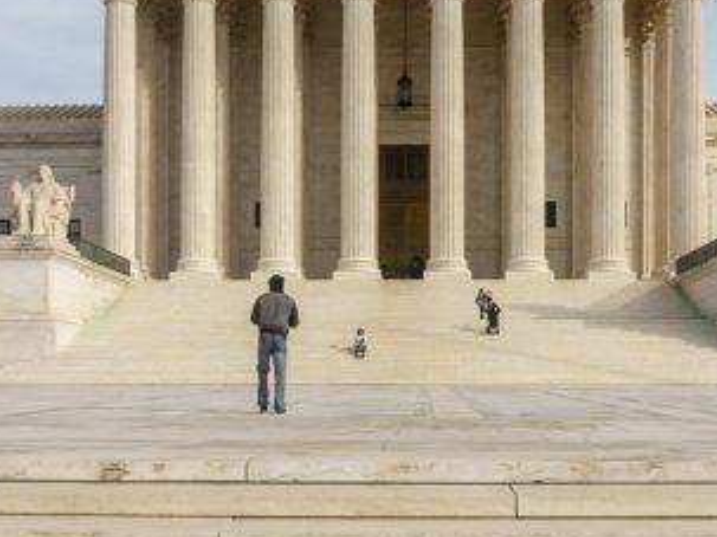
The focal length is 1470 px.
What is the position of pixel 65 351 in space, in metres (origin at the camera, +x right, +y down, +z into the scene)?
(-7.85, 2.21, 39.58)

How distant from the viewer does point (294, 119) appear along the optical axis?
51.0 meters

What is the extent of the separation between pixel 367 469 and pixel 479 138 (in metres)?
47.1

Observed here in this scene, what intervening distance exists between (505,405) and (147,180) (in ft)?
102

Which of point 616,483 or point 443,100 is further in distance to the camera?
point 443,100

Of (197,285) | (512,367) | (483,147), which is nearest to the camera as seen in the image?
(512,367)

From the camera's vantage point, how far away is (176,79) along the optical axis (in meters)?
56.3

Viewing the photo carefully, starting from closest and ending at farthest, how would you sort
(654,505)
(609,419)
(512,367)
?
1. (654,505)
2. (609,419)
3. (512,367)

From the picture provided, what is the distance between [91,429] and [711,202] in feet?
156

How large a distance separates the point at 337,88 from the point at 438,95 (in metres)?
8.51

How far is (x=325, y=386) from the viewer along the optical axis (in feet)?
106

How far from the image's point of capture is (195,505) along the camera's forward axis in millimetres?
10295

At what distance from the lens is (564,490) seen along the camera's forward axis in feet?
34.4

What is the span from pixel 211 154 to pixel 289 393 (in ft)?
77.0

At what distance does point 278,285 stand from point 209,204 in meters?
29.2

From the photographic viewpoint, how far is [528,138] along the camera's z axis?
49346 millimetres

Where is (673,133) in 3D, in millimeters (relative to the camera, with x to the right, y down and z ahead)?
(10750, -4605, 49631)

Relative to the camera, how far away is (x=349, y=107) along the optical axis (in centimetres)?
4955

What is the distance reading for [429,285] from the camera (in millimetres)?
46945

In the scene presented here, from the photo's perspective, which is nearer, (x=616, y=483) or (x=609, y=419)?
(x=616, y=483)

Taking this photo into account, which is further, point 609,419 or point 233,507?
point 609,419

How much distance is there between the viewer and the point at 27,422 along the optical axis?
18559mm

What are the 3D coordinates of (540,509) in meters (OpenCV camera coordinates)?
(1.25, 1.65, 10.07)
